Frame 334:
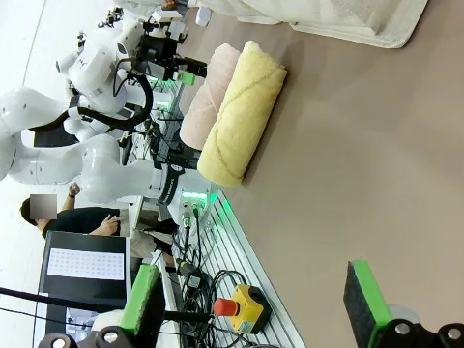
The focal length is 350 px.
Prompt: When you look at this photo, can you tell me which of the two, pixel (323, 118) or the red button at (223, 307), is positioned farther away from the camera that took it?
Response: The red button at (223, 307).

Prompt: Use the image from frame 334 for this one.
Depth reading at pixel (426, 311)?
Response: 9.0 inches.

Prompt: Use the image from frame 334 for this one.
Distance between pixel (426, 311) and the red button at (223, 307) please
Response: 19.1 inches.

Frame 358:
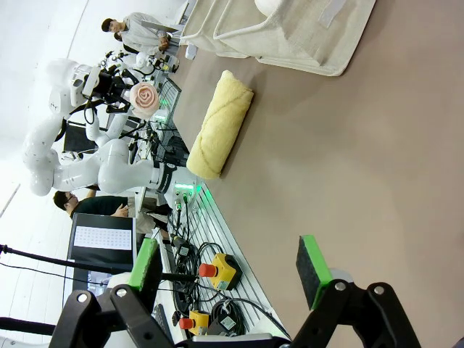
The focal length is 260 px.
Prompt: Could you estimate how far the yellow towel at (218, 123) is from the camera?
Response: 20.4 inches.

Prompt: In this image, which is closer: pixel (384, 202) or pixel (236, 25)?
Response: Pixel (384, 202).

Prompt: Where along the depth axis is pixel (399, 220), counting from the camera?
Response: 8.6 inches.

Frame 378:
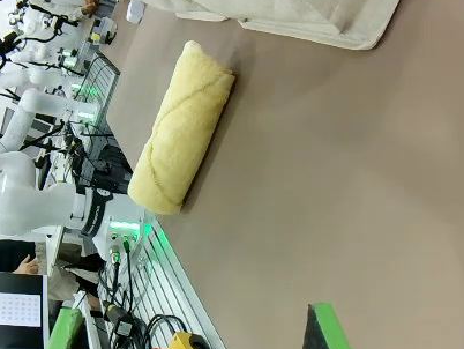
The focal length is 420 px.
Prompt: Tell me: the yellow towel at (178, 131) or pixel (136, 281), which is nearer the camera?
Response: The yellow towel at (178, 131).

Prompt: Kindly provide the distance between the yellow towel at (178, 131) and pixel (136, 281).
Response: 24.1 inches.

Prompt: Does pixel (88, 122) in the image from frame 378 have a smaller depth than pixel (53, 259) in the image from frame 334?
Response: No.

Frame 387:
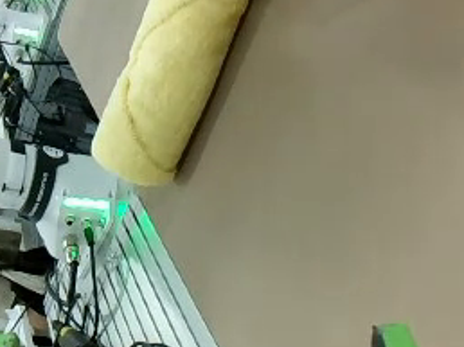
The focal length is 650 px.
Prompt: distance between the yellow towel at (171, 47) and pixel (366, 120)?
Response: 7.9 inches.

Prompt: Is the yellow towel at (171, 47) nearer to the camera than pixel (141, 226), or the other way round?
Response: The yellow towel at (171, 47).

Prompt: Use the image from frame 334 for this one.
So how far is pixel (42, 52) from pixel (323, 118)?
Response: 192.8 inches.

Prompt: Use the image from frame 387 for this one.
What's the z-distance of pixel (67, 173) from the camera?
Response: 41.9 inches.

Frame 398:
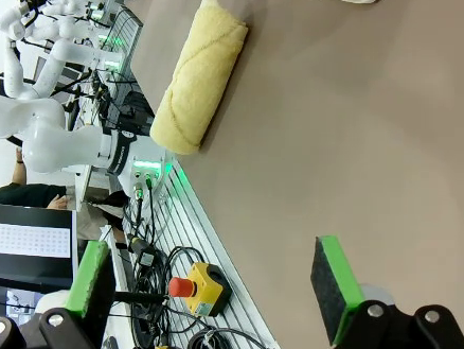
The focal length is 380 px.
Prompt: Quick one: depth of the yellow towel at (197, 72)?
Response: 20.2 inches.

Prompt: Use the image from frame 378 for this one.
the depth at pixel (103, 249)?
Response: 41.4 inches.

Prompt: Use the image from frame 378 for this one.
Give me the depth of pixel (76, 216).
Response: 39.2 inches.

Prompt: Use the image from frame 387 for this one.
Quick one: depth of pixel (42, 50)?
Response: 81.8 inches.

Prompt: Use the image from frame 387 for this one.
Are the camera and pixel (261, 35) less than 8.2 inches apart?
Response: No.

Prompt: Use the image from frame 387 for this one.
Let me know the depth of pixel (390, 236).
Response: 13.5 inches.

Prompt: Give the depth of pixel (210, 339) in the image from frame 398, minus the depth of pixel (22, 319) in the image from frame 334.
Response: -67.2 inches.

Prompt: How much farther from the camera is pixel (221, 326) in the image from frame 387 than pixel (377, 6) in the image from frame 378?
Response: 5.0 inches.

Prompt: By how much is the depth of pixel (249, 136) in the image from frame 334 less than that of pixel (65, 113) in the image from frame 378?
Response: 58.2 inches.

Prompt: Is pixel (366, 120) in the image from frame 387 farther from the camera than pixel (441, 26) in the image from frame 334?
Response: Yes.

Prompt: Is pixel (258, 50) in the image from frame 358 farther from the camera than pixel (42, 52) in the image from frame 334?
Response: No.

